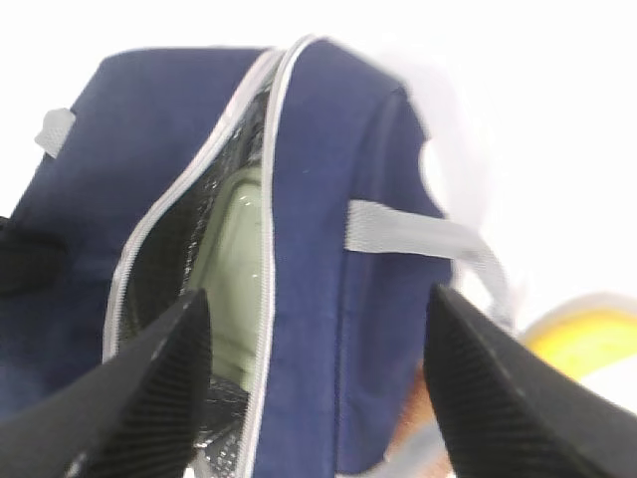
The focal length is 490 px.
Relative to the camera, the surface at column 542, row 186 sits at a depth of 28.4 centimetres.
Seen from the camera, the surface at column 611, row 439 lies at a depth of 6.3 centimetres.
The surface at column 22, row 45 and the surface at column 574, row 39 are 47.6 centimetres apart.
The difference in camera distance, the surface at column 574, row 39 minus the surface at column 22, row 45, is -19.7 centimetres.
